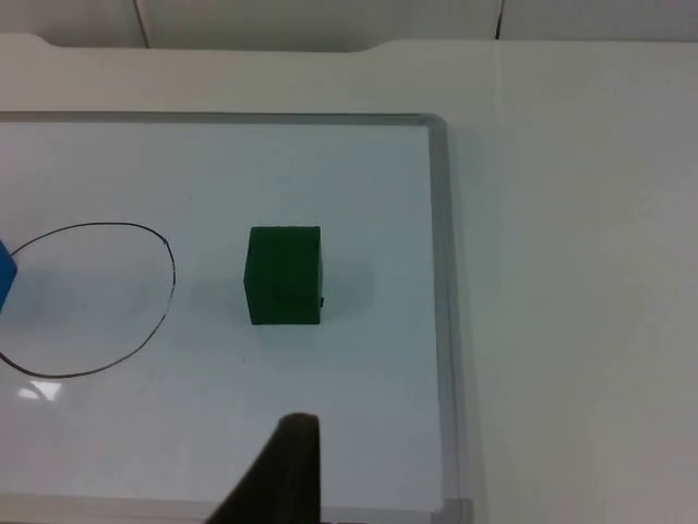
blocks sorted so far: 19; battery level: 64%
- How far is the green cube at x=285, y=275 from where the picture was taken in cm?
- Around 43.8cm
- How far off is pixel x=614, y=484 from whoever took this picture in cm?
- Around 39.4cm
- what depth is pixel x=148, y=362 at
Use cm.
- Around 45.6cm
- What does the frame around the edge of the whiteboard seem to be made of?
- It looks like it's made of grey metal or plastic.
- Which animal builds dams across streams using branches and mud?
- Beavers build dams out of branches and mud.
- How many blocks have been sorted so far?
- So far, 19 blocks have been sorted.
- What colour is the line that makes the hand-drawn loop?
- Black or very dark
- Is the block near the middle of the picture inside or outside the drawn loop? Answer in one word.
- Outside
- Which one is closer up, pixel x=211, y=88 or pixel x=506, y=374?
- Pixel x=506, y=374
